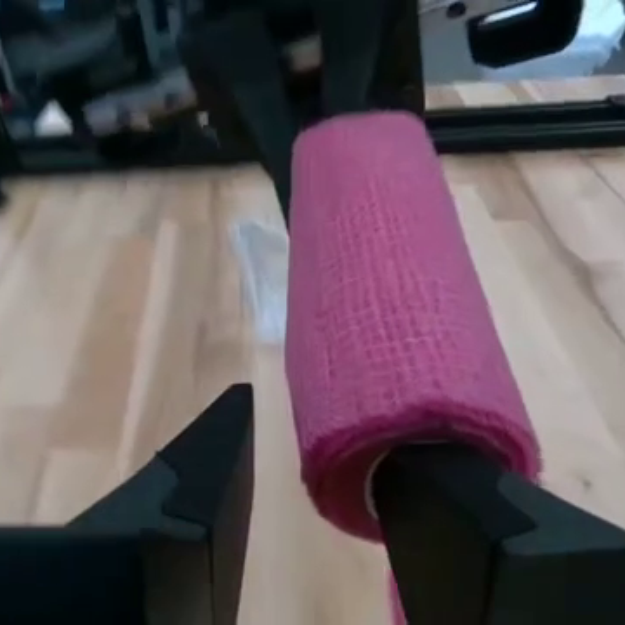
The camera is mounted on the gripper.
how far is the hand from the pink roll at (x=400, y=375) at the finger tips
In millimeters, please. approx 31 mm
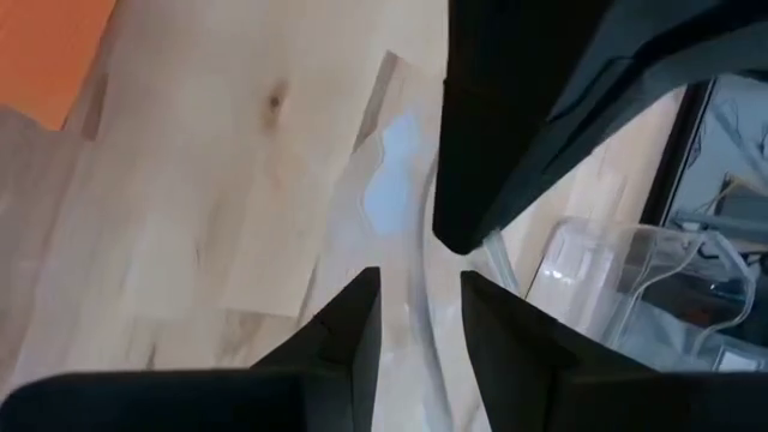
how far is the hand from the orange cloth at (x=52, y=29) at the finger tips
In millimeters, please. approx 154 mm
